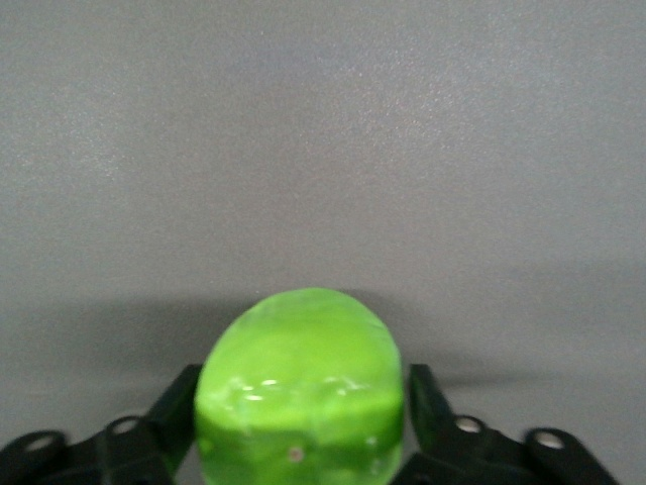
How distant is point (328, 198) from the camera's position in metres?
0.170

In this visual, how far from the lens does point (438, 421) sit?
11.4cm

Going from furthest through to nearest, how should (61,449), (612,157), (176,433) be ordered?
(612,157)
(176,433)
(61,449)

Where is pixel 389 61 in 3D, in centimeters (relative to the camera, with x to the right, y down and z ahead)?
(2.7, -7.8, 16.6)

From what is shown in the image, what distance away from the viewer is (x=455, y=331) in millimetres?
174

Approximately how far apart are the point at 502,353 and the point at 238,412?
119 millimetres

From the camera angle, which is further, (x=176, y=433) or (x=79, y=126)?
(x=79, y=126)

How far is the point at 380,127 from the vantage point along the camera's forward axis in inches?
6.60

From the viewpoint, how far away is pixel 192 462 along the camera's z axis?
178mm

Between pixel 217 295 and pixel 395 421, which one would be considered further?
pixel 217 295

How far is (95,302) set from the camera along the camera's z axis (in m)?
0.174

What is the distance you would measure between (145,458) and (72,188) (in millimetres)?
129

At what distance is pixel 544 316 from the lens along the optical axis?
0.173 metres

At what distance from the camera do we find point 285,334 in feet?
0.426

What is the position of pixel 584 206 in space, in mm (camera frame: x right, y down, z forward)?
(114, -16, 170)

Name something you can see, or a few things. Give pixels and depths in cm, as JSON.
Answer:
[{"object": "apple", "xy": [301, 393], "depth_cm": 12.0}]

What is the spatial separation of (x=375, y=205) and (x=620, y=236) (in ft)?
0.357
